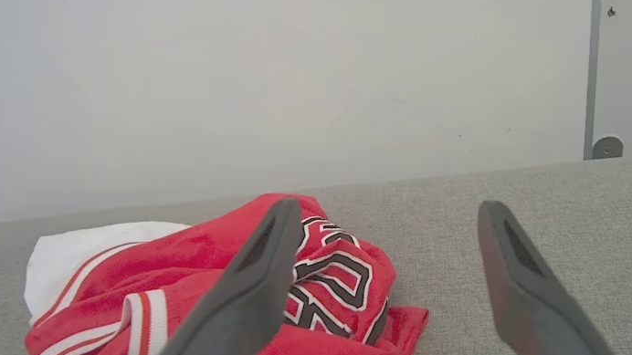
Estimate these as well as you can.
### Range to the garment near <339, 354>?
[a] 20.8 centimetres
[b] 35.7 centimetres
a

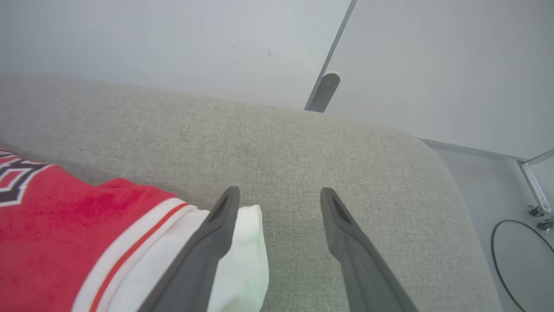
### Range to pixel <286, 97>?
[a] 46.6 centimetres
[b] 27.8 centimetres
a

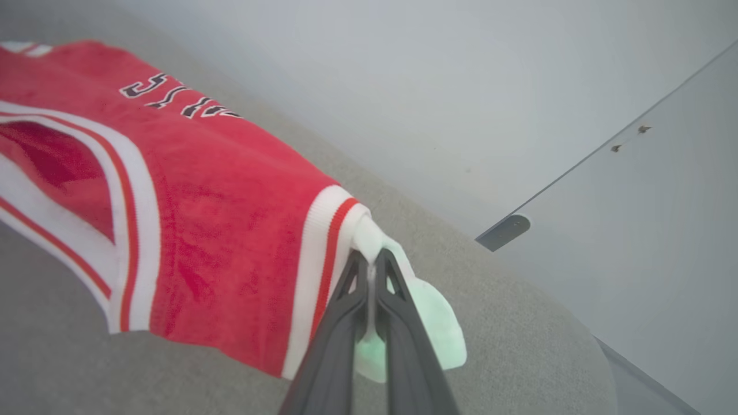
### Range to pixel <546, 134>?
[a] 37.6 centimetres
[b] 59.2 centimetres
a

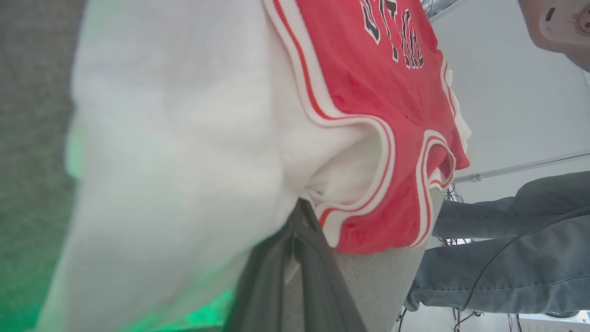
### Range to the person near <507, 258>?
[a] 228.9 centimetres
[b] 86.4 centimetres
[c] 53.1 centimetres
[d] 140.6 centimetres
c

